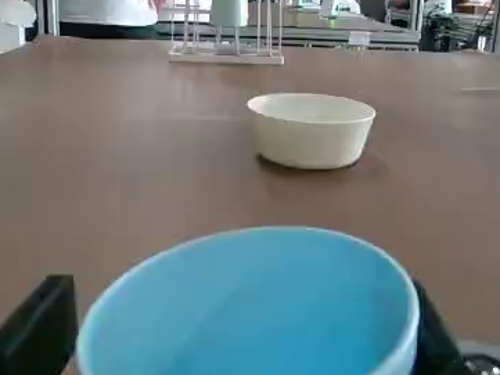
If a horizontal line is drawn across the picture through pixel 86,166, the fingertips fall below it.
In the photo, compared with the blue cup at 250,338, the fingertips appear higher.
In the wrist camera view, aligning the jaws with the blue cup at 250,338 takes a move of 4mm to the right and 14mm down.
